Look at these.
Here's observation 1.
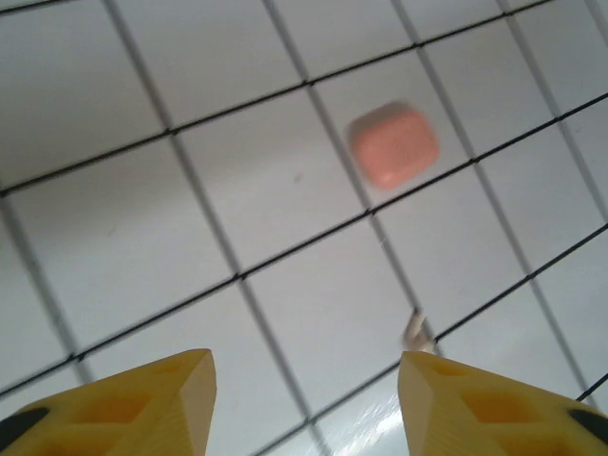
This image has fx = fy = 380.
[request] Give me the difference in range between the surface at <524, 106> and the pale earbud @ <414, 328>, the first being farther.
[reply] Approximately 0.056 meters.
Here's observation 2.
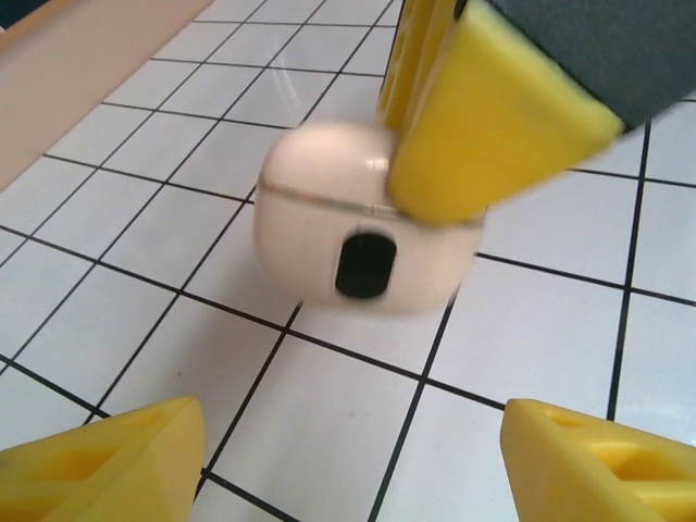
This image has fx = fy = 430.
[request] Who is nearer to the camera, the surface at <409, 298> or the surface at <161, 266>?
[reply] The surface at <409, 298> is closer to the camera.
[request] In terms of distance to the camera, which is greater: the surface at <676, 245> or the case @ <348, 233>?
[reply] The surface at <676, 245>, it's more distant.
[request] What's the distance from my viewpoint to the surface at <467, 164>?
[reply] Close to 0.079 meters.
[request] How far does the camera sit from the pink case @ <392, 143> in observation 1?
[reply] Approximately 0.254 meters.
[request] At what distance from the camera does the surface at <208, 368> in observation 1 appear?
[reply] 0.085 meters, roughly.
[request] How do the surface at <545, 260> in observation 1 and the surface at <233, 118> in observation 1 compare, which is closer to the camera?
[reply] The surface at <233, 118> in observation 1 is in front.
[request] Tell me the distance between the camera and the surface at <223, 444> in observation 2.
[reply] The depth is 0.262 meters.
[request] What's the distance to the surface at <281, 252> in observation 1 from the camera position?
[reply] 0.245 meters from the camera.
